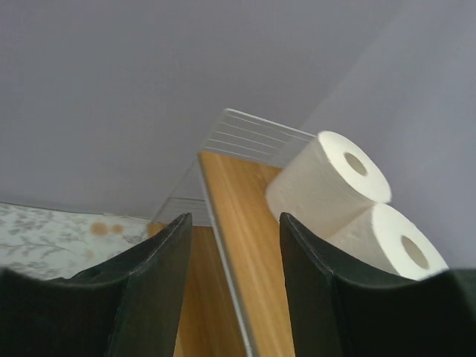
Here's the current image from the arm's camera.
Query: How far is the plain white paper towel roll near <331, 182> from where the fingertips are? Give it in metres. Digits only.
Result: 0.179
